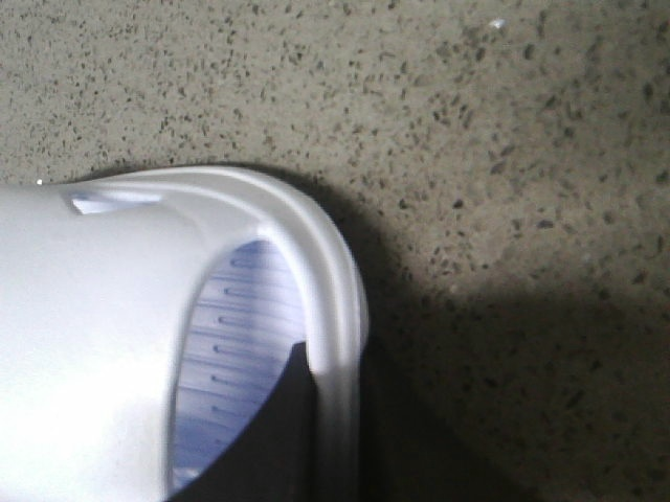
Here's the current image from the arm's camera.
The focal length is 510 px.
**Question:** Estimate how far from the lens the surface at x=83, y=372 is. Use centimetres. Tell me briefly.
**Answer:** The camera is separated from the surface at x=83, y=372 by 11.1 centimetres.

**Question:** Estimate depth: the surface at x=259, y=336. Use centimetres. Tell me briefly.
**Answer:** The surface at x=259, y=336 appears at a camera distance of 13.0 centimetres.

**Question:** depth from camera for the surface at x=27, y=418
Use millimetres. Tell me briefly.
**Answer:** The camera sees the surface at x=27, y=418 at a depth of 114 millimetres.

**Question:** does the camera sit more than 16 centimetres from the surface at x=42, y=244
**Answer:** Nope

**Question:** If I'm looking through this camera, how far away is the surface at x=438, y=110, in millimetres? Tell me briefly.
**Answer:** The surface at x=438, y=110 has a depth from the camera of 124 millimetres.

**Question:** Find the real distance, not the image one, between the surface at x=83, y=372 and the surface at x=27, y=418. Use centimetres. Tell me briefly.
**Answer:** The Euclidean distance from the surface at x=83, y=372 to the surface at x=27, y=418 measures 1.7 centimetres.

